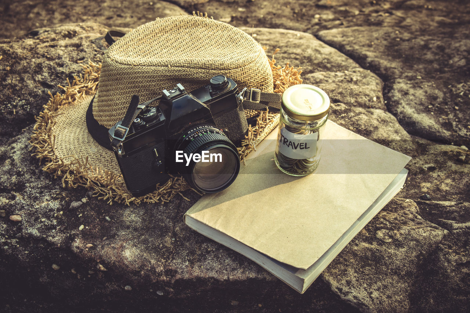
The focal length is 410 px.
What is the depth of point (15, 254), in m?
0.41
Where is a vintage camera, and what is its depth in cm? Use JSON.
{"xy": [185, 139], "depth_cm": 39.7}
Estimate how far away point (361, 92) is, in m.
0.56
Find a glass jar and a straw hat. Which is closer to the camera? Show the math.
Glass jar: at (300, 129), depth ~ 38.8 cm
Straw hat: at (147, 79), depth ~ 43.3 cm
Compare the depths: 38.8 < 43.3
Answer: glass jar
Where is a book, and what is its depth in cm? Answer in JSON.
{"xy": [300, 205], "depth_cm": 40.4}
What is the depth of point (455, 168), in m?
0.47
